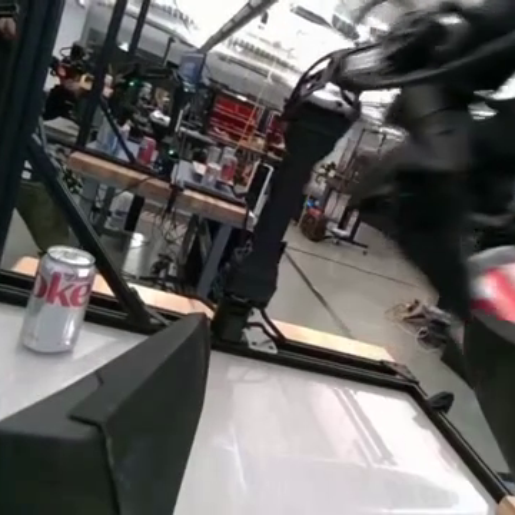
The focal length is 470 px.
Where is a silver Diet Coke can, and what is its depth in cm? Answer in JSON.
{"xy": [66, 272], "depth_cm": 53.3}
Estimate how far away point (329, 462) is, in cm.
56.8
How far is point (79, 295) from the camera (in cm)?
55.0
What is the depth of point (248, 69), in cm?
434.2
